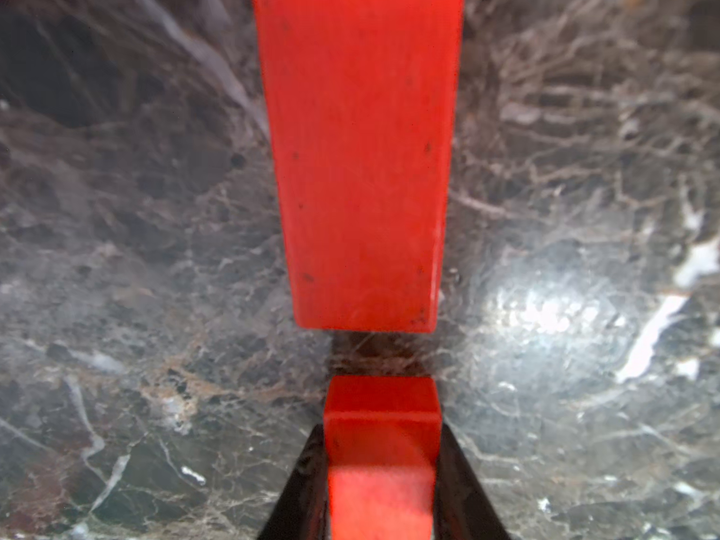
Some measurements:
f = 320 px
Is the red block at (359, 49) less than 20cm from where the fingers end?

yes

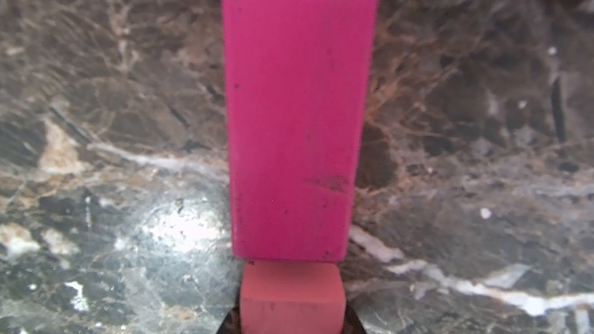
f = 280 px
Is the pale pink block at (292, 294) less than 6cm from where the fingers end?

yes

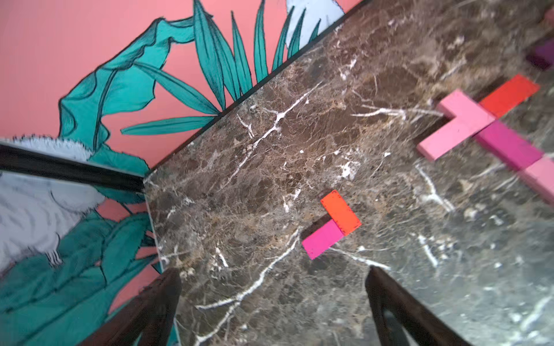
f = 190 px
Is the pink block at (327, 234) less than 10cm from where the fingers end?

no

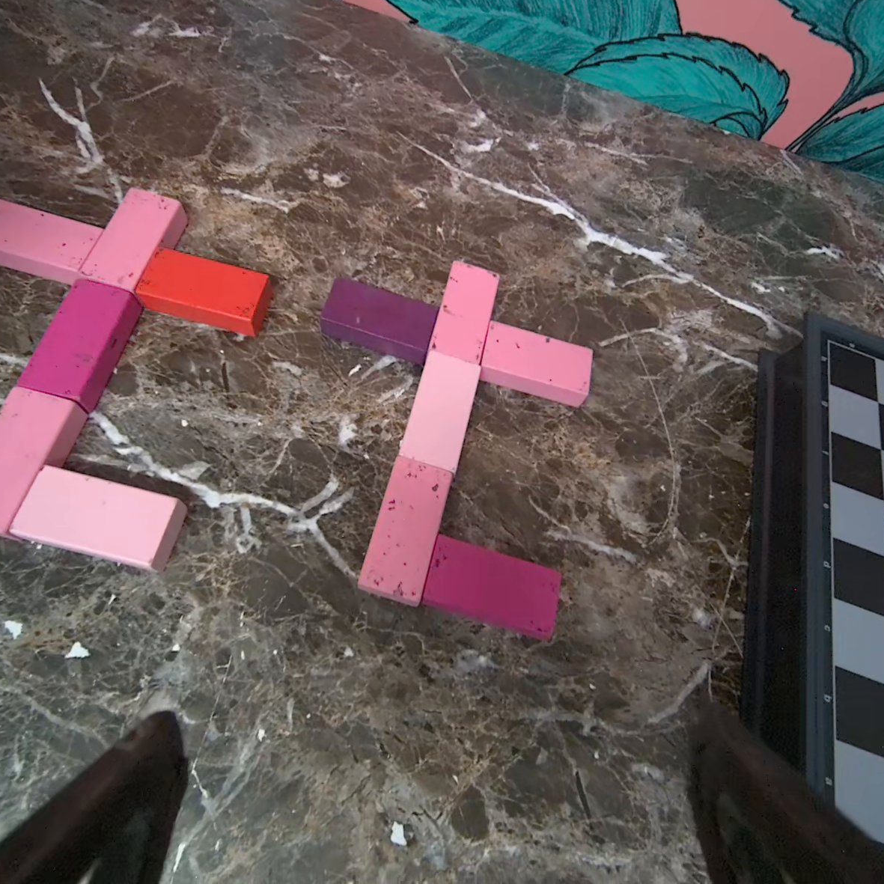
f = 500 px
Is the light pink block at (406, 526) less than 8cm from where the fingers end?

no

